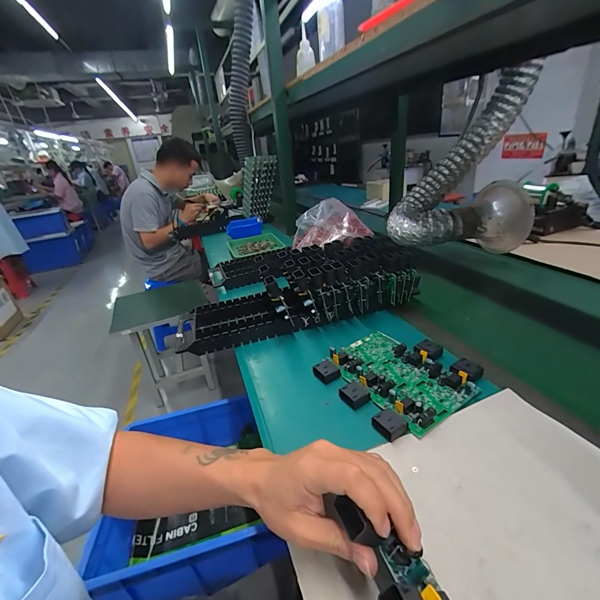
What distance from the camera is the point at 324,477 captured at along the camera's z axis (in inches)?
9.23

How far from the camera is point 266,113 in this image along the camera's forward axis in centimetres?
138.8

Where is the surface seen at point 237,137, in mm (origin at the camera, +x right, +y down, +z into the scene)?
(-309, -797, 1565)

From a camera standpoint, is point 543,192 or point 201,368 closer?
point 543,192

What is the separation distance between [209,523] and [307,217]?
2.920 ft

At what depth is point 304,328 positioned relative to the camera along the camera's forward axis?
1.937 ft

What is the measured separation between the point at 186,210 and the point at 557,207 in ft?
5.090

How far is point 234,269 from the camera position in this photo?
32.74 inches

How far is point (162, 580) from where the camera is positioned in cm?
65.1

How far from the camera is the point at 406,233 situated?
0.739 meters

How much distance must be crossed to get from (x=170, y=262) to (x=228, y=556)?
4.670 feet

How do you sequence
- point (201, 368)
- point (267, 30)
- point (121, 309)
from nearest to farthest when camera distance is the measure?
1. point (267, 30)
2. point (121, 309)
3. point (201, 368)

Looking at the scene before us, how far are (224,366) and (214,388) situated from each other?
192 mm

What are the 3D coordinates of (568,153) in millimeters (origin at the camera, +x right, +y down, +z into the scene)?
(1741, -950, 2060)

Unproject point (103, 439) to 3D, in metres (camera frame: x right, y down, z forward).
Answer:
(-0.206, 0.146, 0.333)

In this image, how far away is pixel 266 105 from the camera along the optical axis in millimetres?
1361

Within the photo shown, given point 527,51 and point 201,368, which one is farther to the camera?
point 201,368

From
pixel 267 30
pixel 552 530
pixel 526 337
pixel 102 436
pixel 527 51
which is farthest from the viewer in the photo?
pixel 267 30

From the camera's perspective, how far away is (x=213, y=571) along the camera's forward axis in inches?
26.42

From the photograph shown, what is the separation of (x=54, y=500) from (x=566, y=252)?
3.656 feet

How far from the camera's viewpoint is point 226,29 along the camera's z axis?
2.224m

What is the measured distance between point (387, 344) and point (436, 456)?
0.199 m

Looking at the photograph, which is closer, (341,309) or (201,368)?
(341,309)
